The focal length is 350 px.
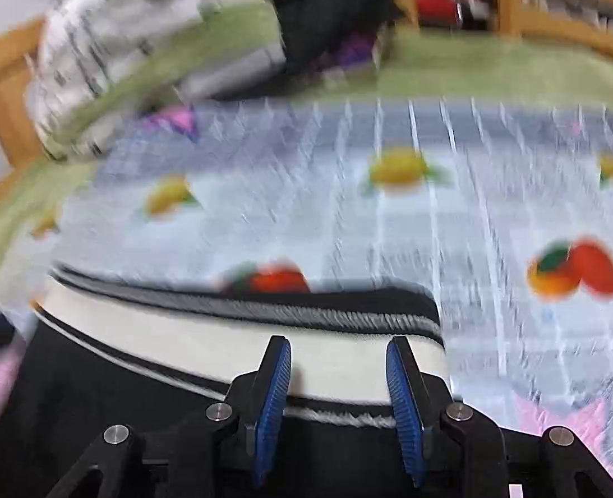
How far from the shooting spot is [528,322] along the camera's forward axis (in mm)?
189

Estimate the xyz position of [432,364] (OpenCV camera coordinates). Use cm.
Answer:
(4.8, 4.5, 12.2)

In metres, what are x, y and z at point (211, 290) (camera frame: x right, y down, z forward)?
(-0.052, 0.022, 0.182)

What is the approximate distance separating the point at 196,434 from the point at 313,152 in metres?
0.343

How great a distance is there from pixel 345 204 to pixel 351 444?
21.2 cm

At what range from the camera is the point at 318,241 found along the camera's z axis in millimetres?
274

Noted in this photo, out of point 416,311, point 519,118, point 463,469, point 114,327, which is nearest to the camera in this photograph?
point 463,469

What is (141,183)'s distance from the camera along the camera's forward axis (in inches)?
16.03

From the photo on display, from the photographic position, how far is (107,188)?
42.3 centimetres

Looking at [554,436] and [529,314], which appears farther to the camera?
[529,314]

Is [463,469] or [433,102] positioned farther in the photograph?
[433,102]

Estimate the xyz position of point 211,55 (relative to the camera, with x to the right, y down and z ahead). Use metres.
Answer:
(-0.152, -0.297, 0.459)

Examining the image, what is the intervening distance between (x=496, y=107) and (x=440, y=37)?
42.0 cm

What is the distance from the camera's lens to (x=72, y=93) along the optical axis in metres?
0.538

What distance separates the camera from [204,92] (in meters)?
0.491

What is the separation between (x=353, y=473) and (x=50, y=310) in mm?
259

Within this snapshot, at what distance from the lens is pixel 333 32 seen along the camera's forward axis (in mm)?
485

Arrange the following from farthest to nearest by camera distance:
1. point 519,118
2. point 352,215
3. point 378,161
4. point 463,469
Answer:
point 519,118, point 378,161, point 352,215, point 463,469

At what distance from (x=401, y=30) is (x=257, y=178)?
665mm

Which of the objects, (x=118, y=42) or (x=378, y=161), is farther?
(x=118, y=42)

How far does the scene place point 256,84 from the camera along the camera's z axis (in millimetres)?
496

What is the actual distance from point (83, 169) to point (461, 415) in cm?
71.4

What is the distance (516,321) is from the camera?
0.192 m
